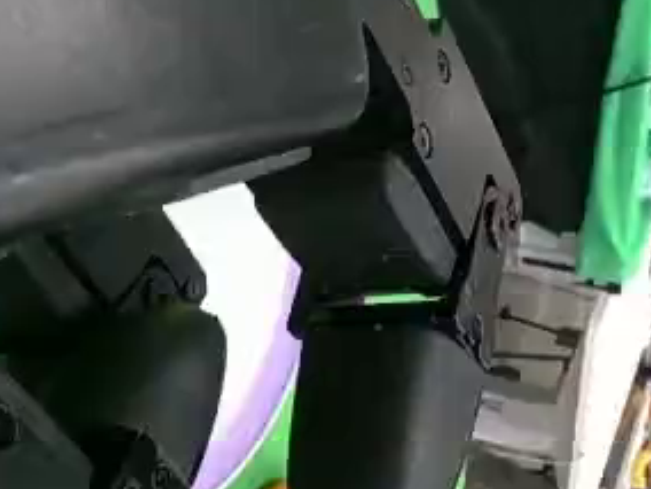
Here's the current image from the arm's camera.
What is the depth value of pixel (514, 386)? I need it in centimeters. Estimated at 140.4 centimeters.
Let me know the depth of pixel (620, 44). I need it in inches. I'd estimate 36.7 inches.
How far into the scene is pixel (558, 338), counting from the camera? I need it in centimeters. The depth is 331.1 centimeters.
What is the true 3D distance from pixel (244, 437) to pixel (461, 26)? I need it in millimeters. It's about 698 millimeters.
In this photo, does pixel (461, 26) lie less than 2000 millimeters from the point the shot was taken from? Yep.
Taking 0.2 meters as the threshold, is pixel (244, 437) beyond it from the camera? Yep.
